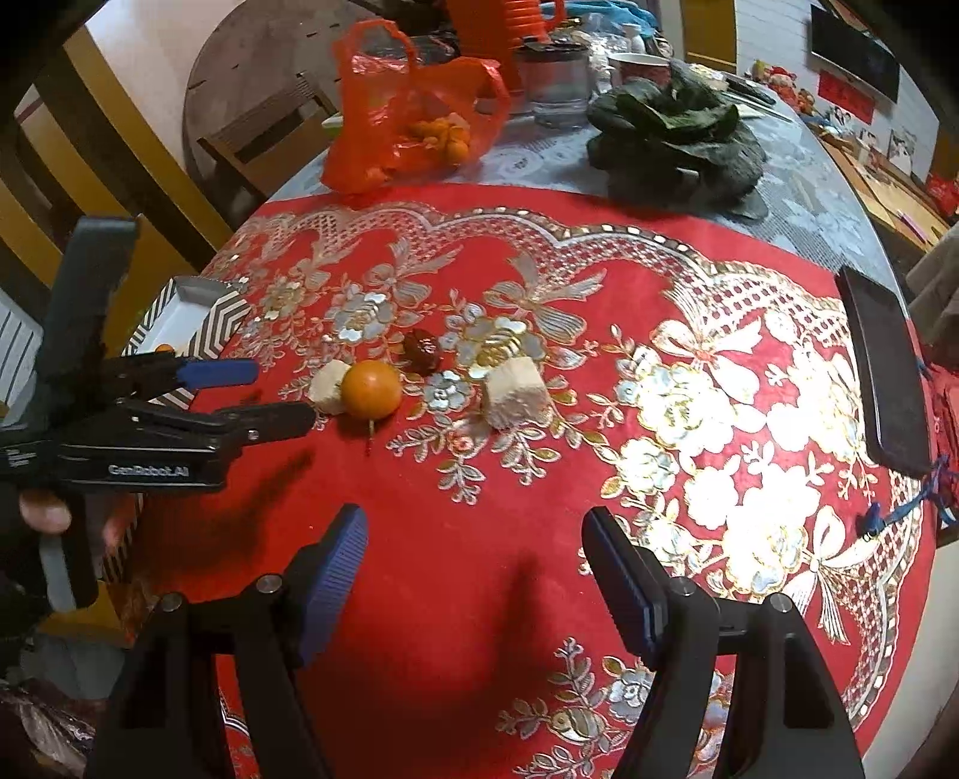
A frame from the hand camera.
**Any idea how wide the tangerine at x=371, y=390 is? Answer in a sentence.**
I'd put it at 33 mm.

**For the log: distance between the tangerine at x=371, y=390 and the orange plastic bag at x=394, y=125? Tell me briefly.**
roughly 244 mm

**The orange plastic bag — depth? Answer in a sentence.**
I'd estimate 240 mm.

